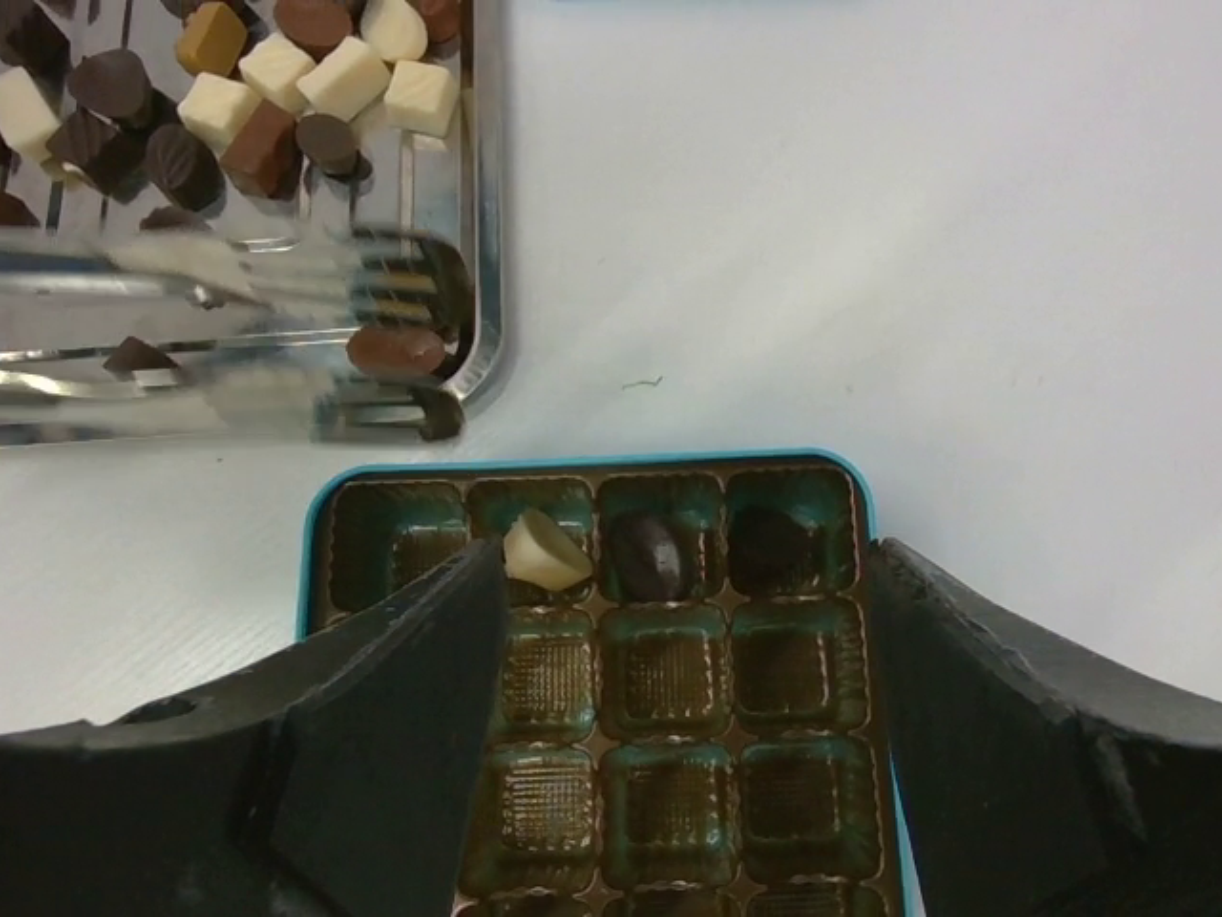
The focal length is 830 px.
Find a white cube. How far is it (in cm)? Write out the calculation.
Location: (424, 90)
Endpoints: (387, 87), (455, 107)
Span in the image = √((455 - 387)² + (107 - 87)²) = 71 px
Physical span ≈ 2.9 cm
Distance = focal length · physical span / span in the image = 830 · 2.9 / 71 = 33.9 cm
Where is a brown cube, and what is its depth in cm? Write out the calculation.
Location: (260, 161)
Endpoints: (246, 191), (295, 118)
Span in the image = √((295 - 246)² + (191 - 118)²) = 88 px
Physical span ≈ 3.7 cm
Distance = focal length · physical span / span in the image = 830 · 3.7 / 88 = 34.9 cm
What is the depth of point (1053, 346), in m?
0.345
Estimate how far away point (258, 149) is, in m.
0.338
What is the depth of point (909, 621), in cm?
11.6
